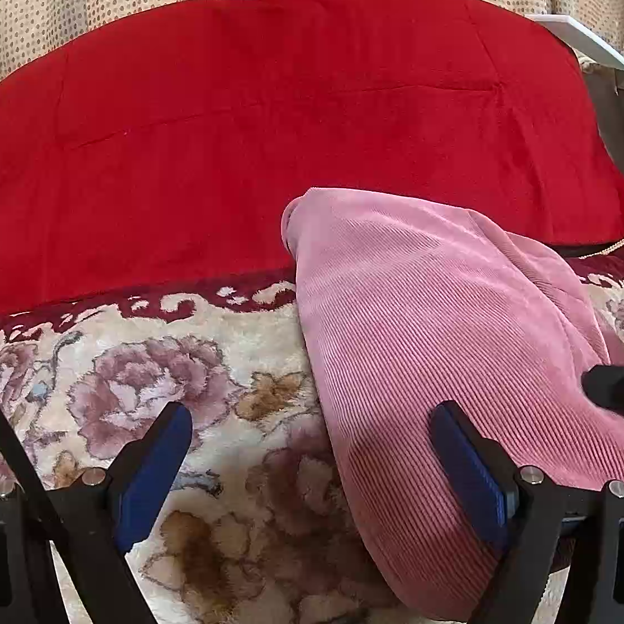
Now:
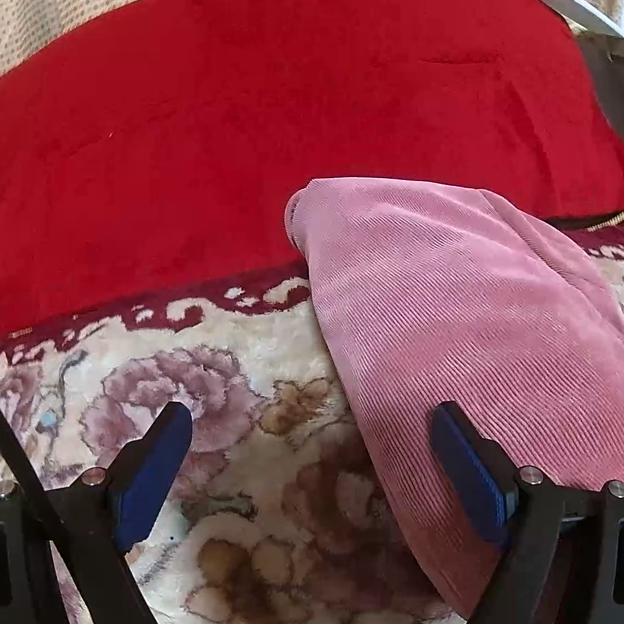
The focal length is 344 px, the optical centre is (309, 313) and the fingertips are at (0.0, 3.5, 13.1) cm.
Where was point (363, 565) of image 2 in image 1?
[316, 547]
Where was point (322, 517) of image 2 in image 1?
[282, 498]
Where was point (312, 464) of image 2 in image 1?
[279, 449]
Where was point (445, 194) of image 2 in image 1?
[434, 211]
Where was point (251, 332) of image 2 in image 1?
[237, 327]
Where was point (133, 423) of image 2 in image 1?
[118, 400]
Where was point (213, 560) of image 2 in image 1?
[175, 531]
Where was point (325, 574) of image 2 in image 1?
[278, 552]
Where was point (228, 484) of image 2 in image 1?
[198, 462]
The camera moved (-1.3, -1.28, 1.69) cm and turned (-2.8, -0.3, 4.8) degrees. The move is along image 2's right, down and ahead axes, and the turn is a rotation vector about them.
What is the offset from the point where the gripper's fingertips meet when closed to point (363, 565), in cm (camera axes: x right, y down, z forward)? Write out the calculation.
In image 1: (316, 547)
Lens distortion: too large to triangulate
Depth ≈ 13.7 cm
Right of the camera ≈ 2.7 cm
Down from the camera ≈ 12.7 cm
Offset = (right, down, depth) - fingertips = (2.7, 12.7, 13.7) - (0.0, 3.5, 13.1) = (2.7, 9.2, 0.6) cm
Between the fingers? no
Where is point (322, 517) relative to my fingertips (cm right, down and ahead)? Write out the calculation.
In image 1: (282, 498)
Lens distortion: too large to triangulate
Depth ≈ 16.3 cm
Right of the camera ≈ 0.7 cm
Down from the camera ≈ 11.1 cm
Offset = (right, down, depth) - fingertips = (0.7, 11.1, 16.3) - (0.0, 3.5, 13.1) = (0.7, 7.6, 3.2) cm
Between the fingers? no
